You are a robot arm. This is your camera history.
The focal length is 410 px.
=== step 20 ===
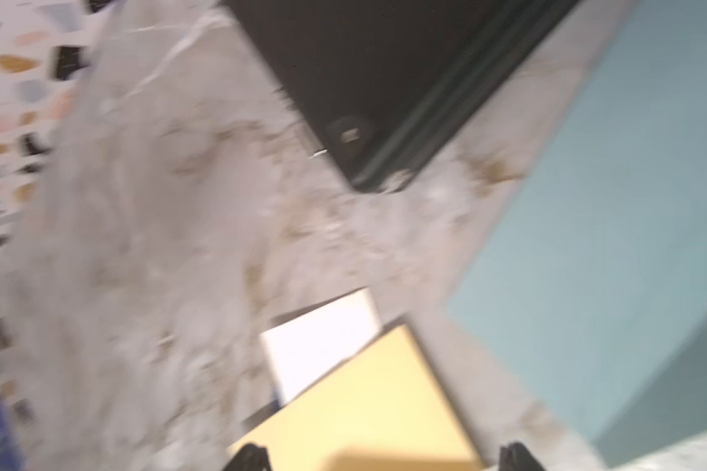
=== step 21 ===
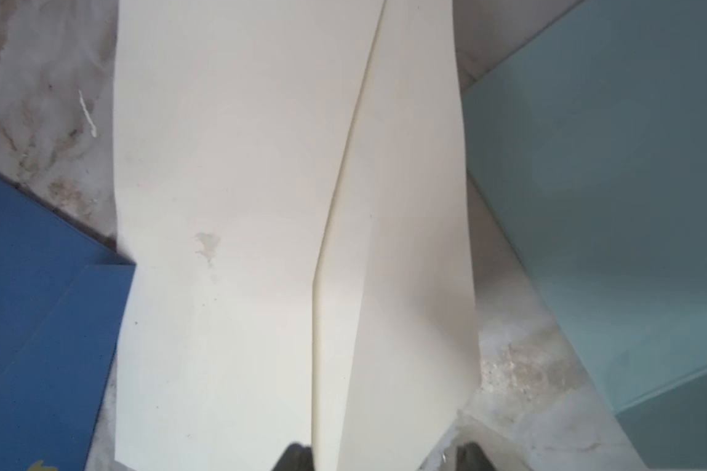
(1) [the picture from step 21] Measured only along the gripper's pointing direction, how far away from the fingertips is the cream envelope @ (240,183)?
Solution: About 8.4 cm along the axis.
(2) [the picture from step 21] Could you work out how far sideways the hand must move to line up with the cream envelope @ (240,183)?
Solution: Roughly 5.6 cm left for the cream envelope @ (240,183).
